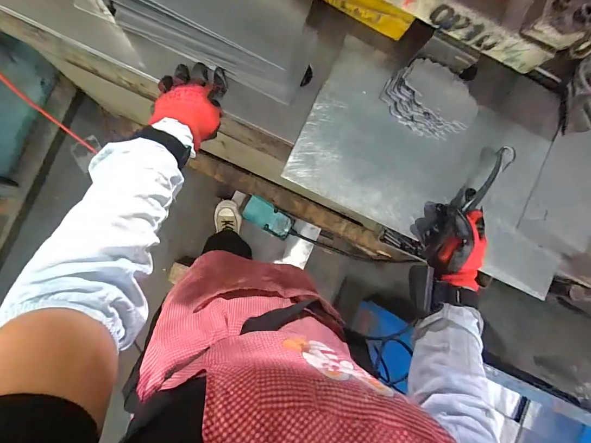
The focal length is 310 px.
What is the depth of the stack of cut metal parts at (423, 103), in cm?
50.1
